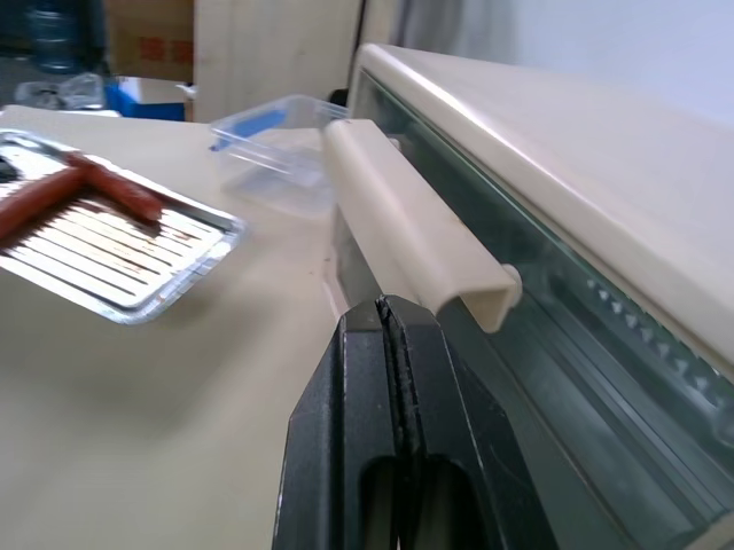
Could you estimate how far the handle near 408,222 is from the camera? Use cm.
13.6 centimetres

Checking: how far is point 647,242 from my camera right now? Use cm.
10.9 centimetres

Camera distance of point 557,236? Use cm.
13.2 centimetres

